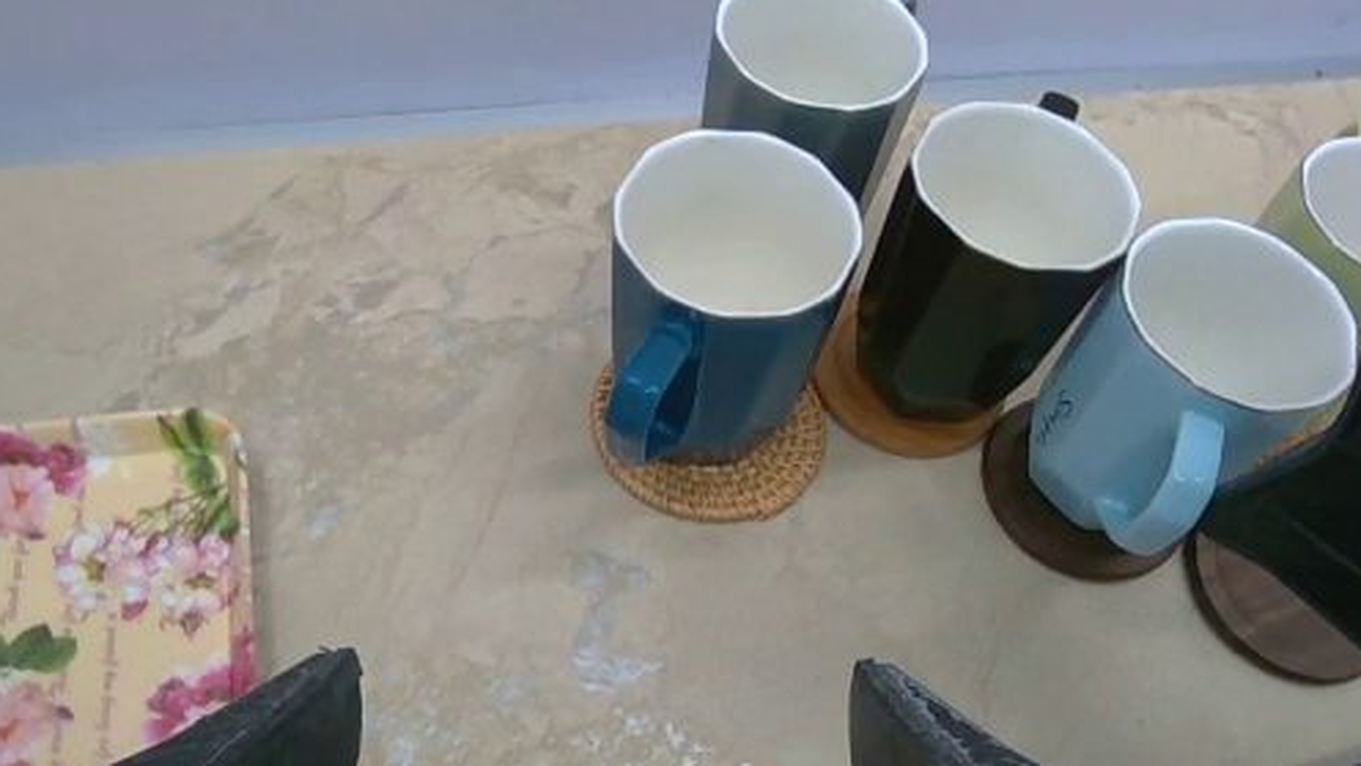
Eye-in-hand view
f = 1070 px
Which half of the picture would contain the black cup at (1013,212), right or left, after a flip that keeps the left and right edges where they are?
right
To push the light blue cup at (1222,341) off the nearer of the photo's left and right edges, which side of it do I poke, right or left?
left
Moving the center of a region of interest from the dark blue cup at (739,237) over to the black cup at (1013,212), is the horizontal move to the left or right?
right
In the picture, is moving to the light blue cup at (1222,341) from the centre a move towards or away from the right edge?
towards
